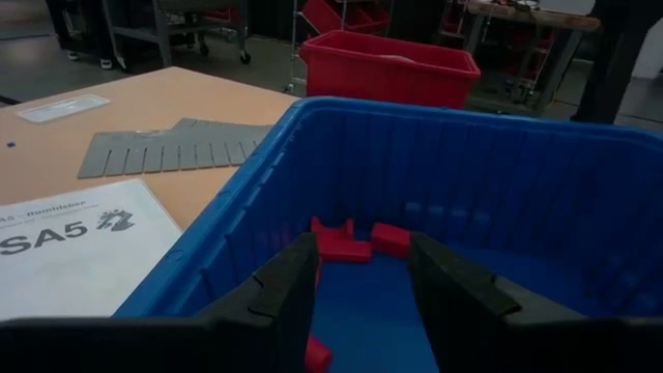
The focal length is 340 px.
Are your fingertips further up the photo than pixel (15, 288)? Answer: Yep.
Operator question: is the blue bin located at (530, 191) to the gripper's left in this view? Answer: Nope.
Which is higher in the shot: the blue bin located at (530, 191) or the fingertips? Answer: The blue bin located at (530, 191) is higher in the shot.
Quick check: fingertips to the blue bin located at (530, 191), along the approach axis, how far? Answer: I'd say 26.1 cm.
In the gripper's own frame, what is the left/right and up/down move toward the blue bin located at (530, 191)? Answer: Shift 21.4 cm to the right and 7.6 cm down.
